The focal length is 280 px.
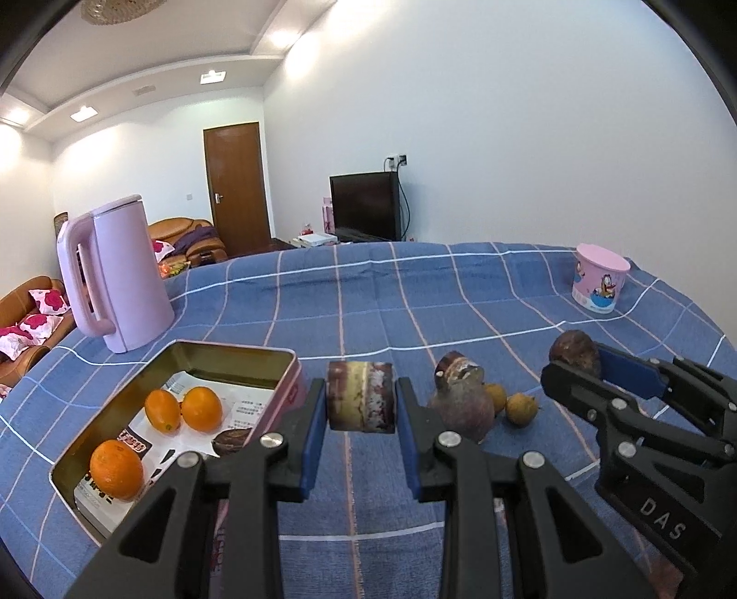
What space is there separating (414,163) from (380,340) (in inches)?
59.93

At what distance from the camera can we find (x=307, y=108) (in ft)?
7.462

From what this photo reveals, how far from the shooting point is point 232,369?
0.246 m

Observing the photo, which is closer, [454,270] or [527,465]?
[527,465]

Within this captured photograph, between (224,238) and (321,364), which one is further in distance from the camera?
(224,238)

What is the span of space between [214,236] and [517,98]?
340.9 centimetres

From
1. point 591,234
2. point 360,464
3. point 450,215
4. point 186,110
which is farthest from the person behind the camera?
point 186,110

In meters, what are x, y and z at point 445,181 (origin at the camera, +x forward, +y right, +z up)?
(1.351, 0.457, 0.719)

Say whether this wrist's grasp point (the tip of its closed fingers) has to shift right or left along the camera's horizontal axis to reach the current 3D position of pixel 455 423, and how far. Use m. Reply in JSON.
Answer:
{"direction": "right", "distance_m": 0.059}

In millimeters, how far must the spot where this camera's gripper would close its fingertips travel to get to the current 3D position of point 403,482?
80

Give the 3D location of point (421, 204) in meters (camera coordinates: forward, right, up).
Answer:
(1.559, 0.364, 0.659)

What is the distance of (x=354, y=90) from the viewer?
5.350ft

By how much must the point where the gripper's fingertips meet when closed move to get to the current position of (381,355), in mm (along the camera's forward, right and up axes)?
(151, 21, -6)

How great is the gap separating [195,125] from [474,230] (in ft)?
13.360

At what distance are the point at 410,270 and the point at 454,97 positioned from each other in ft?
4.217

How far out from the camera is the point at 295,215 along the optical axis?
129.06 inches

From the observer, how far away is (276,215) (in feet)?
12.920

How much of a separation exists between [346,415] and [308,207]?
3.080 metres

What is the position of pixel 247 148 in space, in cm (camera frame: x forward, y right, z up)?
(346.5, -170.0, 250.9)

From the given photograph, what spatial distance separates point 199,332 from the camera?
345 millimetres

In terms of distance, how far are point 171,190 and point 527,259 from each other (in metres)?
4.294

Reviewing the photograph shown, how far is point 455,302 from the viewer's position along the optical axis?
37.6 cm

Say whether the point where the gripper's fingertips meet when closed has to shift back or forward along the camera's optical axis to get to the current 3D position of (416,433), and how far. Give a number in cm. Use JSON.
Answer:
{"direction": "back", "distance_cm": 4.8}

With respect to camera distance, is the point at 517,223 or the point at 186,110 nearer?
the point at 517,223

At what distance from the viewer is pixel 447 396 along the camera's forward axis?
0.559 feet

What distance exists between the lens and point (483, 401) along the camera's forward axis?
162mm

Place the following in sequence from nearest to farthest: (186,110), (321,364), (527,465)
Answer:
(527,465), (321,364), (186,110)
